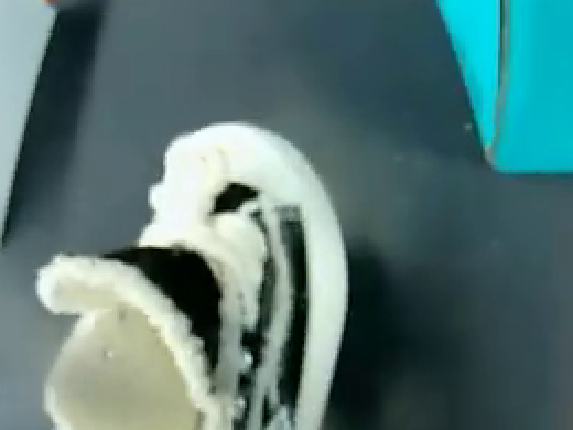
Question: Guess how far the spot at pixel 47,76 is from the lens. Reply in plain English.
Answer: I'd estimate 16.5 in.

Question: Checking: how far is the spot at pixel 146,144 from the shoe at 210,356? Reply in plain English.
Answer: They're about 8.8 in apart.

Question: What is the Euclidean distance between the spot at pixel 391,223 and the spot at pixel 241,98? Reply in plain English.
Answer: About 5.3 in.

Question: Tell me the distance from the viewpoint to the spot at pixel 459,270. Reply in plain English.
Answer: The camera is 9.2 in from the spot at pixel 459,270.

